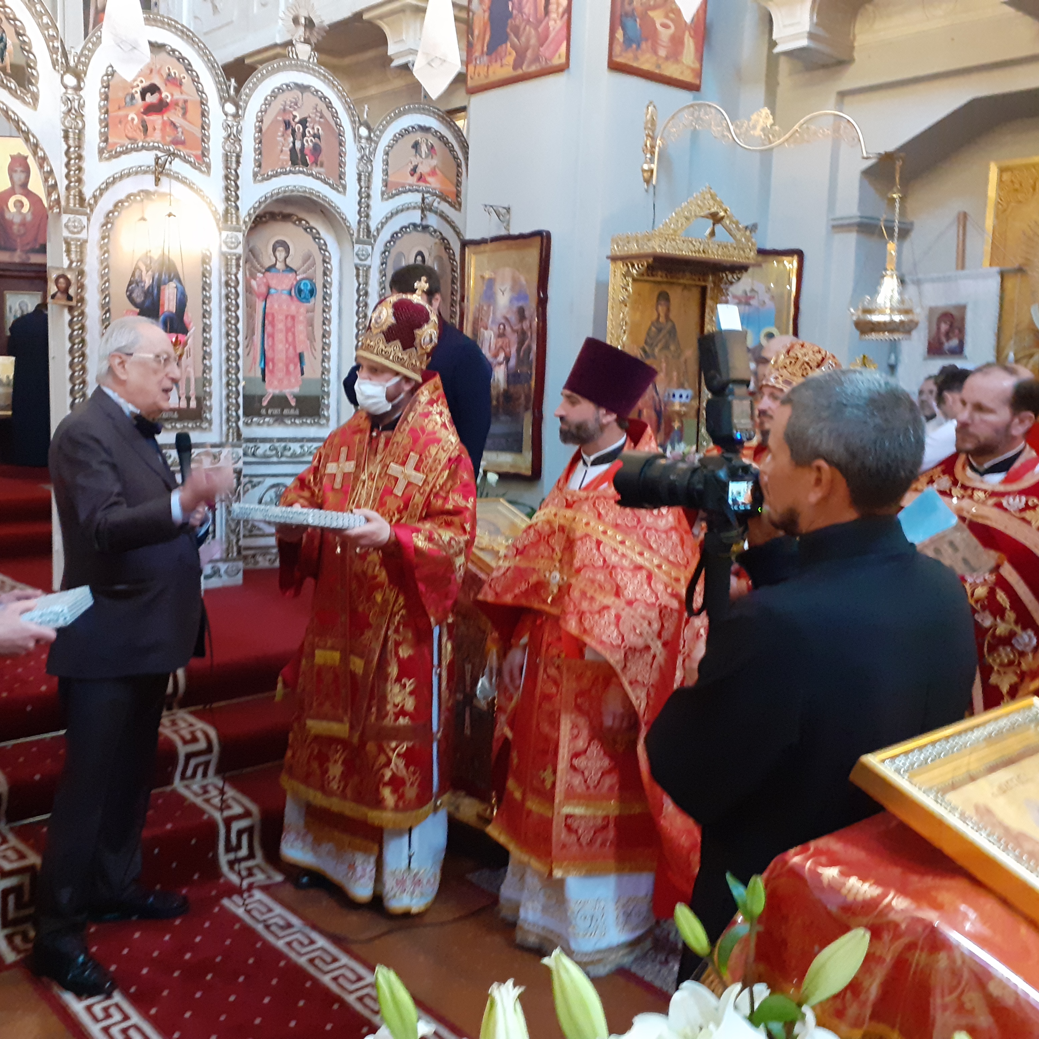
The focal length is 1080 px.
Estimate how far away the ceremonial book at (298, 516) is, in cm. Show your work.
Edges: (230, 510), (365, 522)
Physical span ≈ 38.2 cm
Span in pixels = √((365 − 230)² + (522 − 510)²) = 136 px
Distance from the camera = focal length × physical span ÷ span in pixels = 1080 × 38.2 ÷ 136 = 303.4 cm
